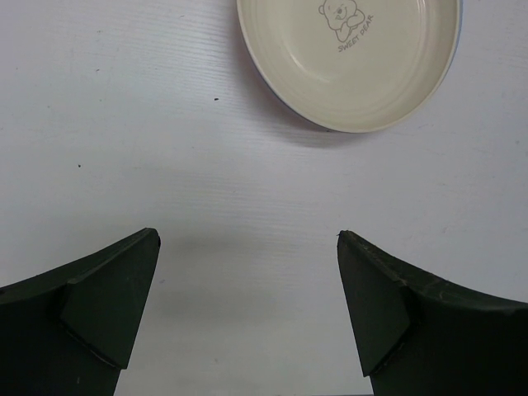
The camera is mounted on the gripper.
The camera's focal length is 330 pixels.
fingertip-to-cream-white plate seen at [355, 65] lateral offset:
right 3.8 inches
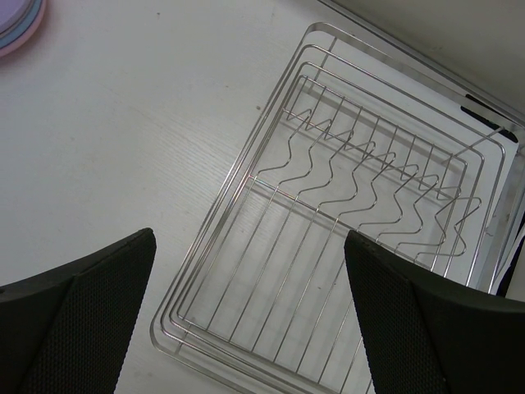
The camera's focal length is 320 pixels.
fingertip-to-dish rack seen at [347, 151] lateral offset:
right 5.0 inches
